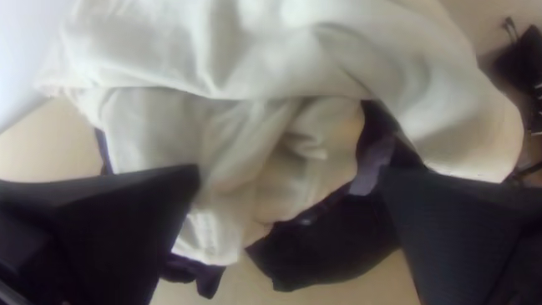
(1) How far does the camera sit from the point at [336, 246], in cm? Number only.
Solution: 20
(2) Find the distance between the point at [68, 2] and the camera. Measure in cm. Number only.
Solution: 36
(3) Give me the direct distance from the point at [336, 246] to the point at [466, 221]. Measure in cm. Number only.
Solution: 16
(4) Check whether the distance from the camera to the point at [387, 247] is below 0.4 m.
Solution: Yes
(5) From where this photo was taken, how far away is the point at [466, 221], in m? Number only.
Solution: 0.06
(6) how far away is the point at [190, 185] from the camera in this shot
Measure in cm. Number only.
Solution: 10
